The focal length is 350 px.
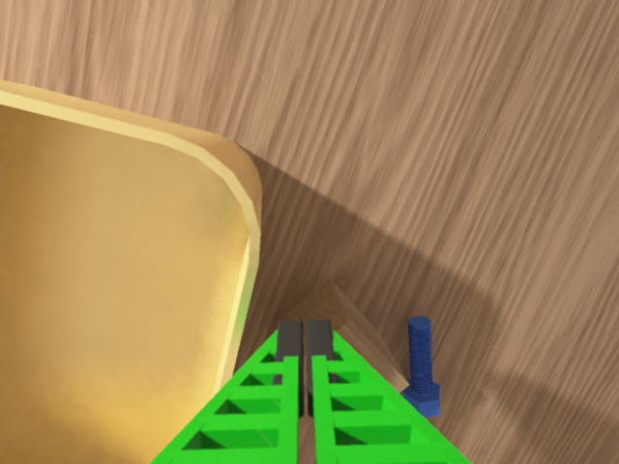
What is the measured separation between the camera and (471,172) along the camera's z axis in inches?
6.89

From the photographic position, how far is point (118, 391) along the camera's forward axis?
7.08 inches

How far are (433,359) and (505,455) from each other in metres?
0.098

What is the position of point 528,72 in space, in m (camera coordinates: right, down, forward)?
(0.104, -0.075, 0.165)

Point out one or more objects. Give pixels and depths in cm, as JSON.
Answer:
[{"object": "bolt", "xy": [422, 369], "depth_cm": 18.6}, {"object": "bin", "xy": [115, 276], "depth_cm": 16.4}]

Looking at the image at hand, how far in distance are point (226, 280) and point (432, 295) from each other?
0.110 m

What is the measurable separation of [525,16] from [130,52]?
6.83 inches

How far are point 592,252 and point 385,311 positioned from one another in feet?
0.402

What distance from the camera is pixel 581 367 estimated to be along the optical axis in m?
0.219

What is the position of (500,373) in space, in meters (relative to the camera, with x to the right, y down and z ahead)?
(0.116, 0.086, 0.212)

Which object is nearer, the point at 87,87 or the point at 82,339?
the point at 87,87

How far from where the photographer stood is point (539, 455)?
23.5 cm

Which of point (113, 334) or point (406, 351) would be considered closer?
point (113, 334)

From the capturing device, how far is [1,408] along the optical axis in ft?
0.572

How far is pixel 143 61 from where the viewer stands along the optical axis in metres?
0.144

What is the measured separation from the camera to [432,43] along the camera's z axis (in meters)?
0.156

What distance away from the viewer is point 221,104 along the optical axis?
15.2cm
